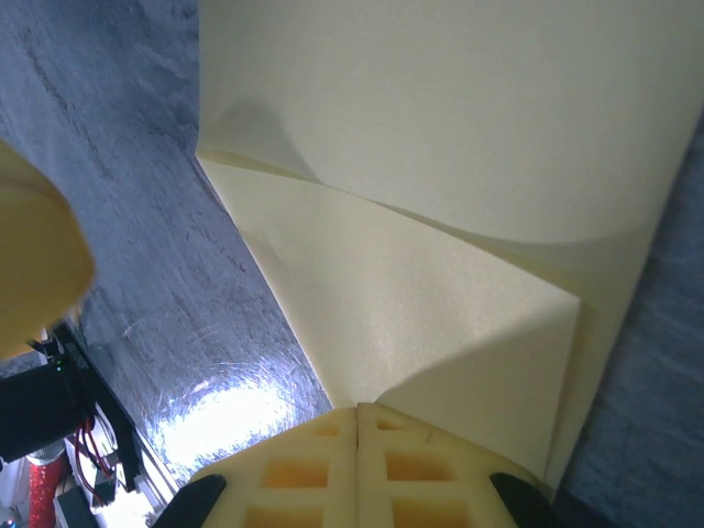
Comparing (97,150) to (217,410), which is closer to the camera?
(217,410)

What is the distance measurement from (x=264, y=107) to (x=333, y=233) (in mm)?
32

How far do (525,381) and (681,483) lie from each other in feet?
0.068

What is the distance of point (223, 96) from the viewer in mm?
102

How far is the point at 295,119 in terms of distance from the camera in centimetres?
8.5

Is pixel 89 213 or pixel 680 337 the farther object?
pixel 89 213

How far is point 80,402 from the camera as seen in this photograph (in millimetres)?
337

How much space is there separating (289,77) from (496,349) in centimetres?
6.3

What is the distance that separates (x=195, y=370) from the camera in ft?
0.544

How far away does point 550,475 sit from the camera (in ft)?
0.212

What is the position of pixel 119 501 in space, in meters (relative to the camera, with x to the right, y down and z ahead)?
(-0.204, 0.206, 0.371)

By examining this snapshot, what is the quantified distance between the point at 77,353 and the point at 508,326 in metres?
0.391

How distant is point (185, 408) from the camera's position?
7.39 inches

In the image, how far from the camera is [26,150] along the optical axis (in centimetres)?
29.8

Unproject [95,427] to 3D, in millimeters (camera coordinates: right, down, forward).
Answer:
(-210, 132, 345)

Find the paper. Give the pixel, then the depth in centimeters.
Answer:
(440, 132), 6.3 centimeters

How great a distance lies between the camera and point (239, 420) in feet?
0.485

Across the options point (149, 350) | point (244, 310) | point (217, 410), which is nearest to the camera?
point (244, 310)
